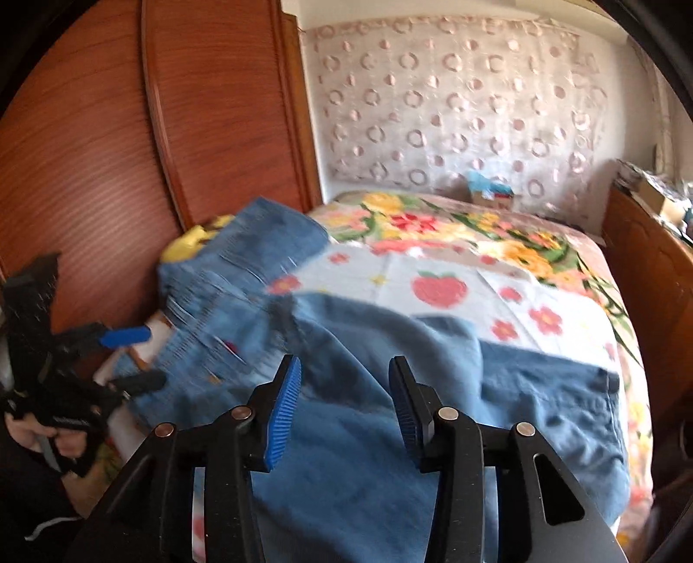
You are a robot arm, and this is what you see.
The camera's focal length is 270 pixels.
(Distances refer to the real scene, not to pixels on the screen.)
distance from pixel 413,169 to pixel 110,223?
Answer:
201.3cm
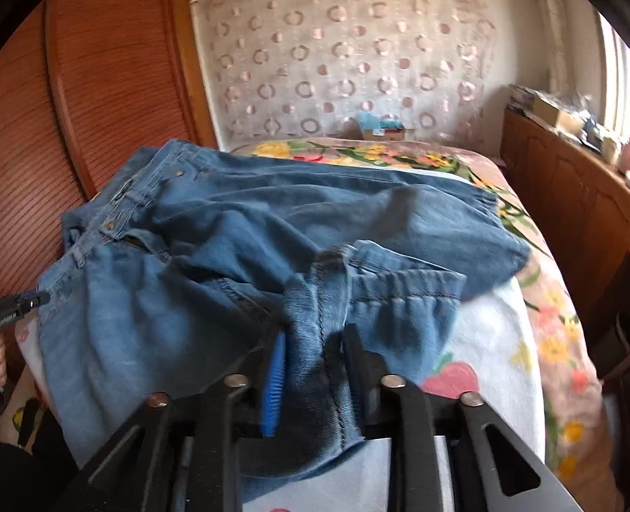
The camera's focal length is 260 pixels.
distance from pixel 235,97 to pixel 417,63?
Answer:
147.8cm
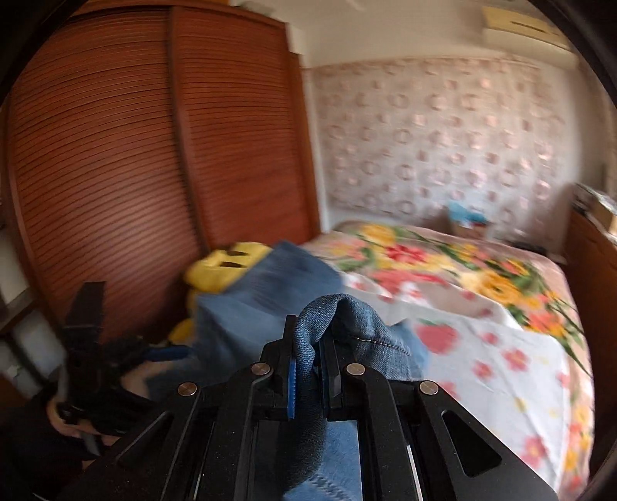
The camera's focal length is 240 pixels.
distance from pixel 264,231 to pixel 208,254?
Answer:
35.1cm
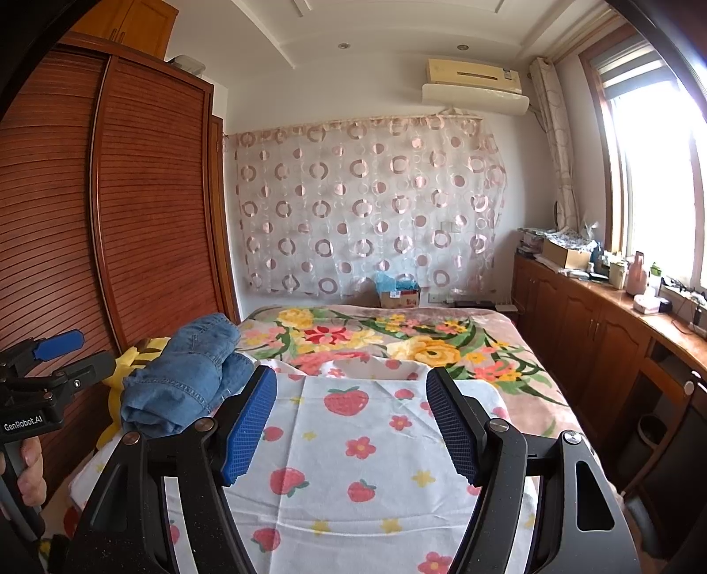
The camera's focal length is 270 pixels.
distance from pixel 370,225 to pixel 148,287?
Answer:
168.1cm
